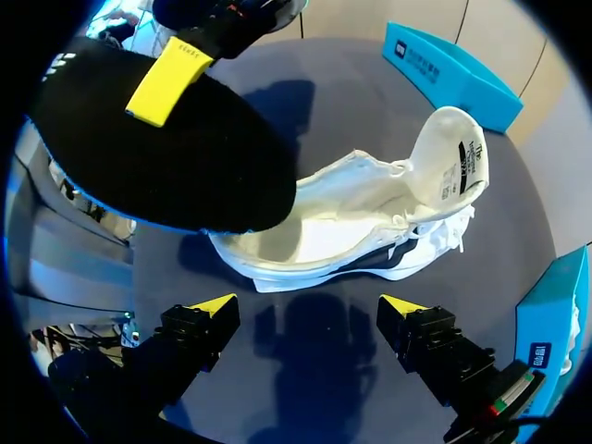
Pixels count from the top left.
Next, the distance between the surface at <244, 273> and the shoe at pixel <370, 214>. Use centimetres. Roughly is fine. 14 cm
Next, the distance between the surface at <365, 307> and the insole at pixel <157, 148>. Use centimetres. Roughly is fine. 23 cm
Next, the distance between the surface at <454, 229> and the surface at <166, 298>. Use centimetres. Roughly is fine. 36 cm
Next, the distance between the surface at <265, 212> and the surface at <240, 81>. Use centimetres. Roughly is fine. 47 cm
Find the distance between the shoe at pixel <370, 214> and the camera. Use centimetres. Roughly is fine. 20 cm
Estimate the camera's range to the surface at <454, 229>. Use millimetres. 152 mm
